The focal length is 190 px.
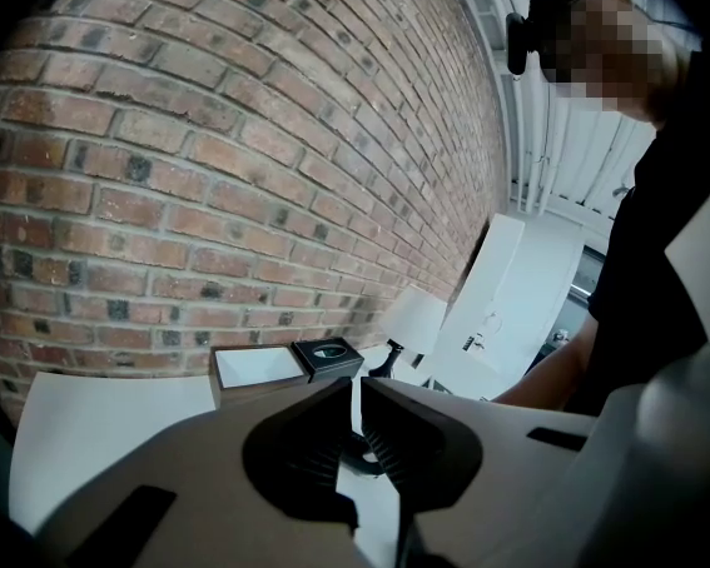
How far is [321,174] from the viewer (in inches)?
14.43

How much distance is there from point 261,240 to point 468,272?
1.91 meters

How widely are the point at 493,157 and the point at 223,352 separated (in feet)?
6.07

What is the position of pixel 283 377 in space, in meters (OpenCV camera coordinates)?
(-0.158, 0.208, 0.381)

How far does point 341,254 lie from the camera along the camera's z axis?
50.9cm

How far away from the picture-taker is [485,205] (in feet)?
4.16

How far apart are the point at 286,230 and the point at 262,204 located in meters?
0.07

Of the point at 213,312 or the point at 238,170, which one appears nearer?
the point at 238,170

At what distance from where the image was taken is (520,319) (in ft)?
5.15

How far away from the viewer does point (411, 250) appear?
76.1cm

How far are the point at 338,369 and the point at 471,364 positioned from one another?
1382 millimetres

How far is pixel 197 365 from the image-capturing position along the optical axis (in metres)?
0.34

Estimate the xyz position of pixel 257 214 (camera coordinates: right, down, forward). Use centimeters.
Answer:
(-18.3, -13.1, 31.9)

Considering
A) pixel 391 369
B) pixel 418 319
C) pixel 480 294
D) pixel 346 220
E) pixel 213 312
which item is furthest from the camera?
pixel 480 294

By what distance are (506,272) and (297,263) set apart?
1598 millimetres

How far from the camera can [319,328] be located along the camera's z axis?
581mm

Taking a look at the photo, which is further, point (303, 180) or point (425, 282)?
point (425, 282)

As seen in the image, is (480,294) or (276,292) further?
(480,294)

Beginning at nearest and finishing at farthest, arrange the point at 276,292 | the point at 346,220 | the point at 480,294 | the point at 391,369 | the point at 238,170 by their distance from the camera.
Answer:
the point at 238,170 → the point at 276,292 → the point at 346,220 → the point at 391,369 → the point at 480,294

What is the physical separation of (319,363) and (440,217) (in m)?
0.80

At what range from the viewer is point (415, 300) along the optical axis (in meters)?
0.57

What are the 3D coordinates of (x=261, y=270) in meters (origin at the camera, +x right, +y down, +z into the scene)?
(-0.198, -0.028, 0.374)

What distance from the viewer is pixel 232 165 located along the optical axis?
0.25m
